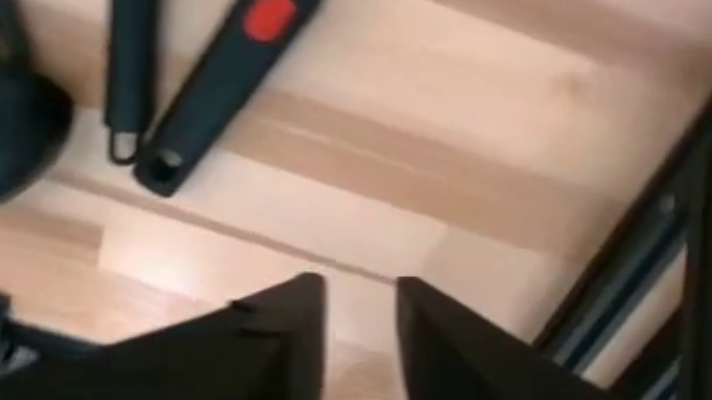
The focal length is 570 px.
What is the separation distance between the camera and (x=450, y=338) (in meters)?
0.08

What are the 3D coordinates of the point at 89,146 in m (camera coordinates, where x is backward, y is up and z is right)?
(-0.253, 0.025, -0.124)

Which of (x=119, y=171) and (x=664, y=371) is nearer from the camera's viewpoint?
(x=119, y=171)

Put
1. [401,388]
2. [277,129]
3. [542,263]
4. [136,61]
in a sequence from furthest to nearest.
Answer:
[401,388], [542,263], [277,129], [136,61]

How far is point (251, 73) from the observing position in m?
0.21

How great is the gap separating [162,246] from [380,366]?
0.455 ft

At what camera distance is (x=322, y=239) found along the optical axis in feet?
0.92

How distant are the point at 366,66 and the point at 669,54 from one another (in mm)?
122

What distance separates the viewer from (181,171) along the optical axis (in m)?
0.24

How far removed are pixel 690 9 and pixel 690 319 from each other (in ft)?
0.39

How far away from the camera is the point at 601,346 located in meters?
0.29

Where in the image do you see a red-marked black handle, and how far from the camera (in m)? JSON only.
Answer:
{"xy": [230, 68], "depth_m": 0.214}

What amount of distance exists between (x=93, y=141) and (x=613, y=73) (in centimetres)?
22.9

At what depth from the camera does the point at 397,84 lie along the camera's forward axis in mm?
242

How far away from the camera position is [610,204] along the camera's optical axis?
271 mm

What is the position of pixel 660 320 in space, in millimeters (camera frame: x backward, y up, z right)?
(-293, -61, 152)

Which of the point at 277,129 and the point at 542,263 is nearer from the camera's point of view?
the point at 277,129

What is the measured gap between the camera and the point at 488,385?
0.07 metres
